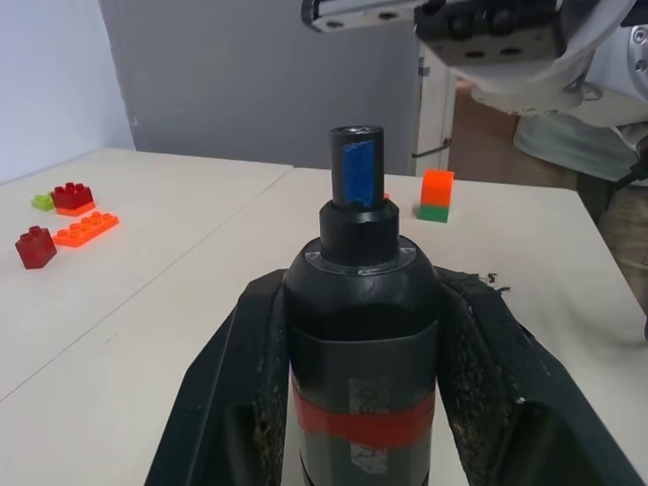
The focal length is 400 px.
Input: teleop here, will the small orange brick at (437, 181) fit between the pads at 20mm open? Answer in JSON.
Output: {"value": false}
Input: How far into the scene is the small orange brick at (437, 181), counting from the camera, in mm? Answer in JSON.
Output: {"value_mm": 455}
